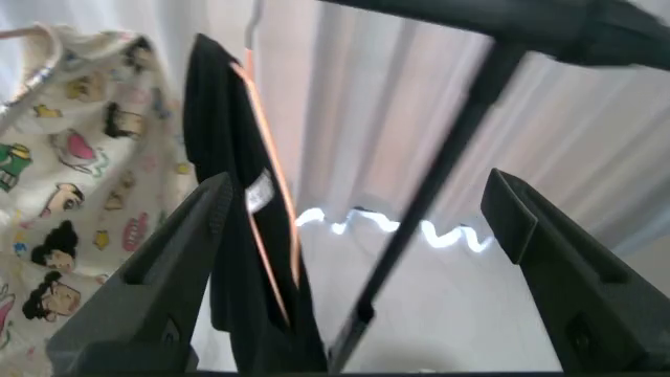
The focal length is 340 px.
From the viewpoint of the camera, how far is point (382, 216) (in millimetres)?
1517

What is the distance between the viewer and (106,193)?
0.37 meters

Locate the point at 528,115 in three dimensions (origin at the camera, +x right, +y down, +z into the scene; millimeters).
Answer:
(593, -222, 1015)

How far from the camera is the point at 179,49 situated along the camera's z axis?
3.190 ft

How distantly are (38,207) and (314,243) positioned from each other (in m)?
1.13

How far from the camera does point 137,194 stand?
0.41 metres

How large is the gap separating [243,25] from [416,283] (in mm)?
1111

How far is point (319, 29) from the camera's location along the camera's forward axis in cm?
87.7

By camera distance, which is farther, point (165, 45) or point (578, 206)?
point (578, 206)

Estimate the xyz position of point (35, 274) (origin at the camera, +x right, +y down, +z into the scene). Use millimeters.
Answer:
(-282, 81, 318)

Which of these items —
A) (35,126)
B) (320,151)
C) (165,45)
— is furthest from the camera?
(320,151)

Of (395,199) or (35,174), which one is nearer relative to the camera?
(35,174)

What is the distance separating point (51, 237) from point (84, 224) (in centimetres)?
3.0

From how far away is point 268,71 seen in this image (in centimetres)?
100.4

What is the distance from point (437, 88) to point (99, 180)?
0.89 m

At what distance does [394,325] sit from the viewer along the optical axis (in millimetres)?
1260

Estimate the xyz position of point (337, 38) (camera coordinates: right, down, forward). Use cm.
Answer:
(1.5, -39.8, 89.2)

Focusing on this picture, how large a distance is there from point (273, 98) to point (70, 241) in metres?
0.82

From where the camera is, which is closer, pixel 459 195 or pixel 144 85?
pixel 144 85

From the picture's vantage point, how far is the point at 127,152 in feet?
1.25

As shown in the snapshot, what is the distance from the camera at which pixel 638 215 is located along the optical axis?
116.9cm

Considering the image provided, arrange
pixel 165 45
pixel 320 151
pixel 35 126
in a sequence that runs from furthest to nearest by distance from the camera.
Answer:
pixel 320 151
pixel 165 45
pixel 35 126
